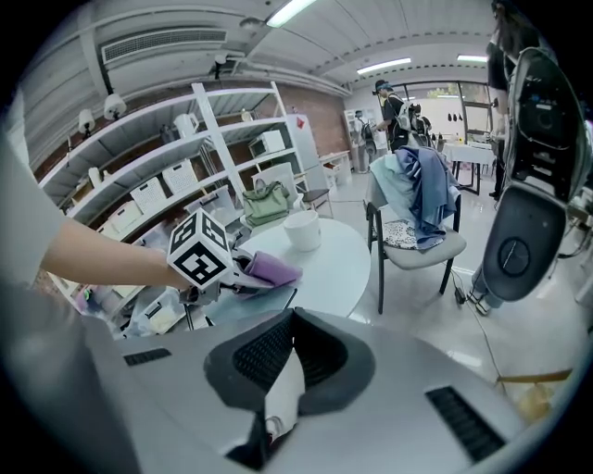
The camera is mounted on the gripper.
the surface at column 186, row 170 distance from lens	930 millimetres
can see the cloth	yes
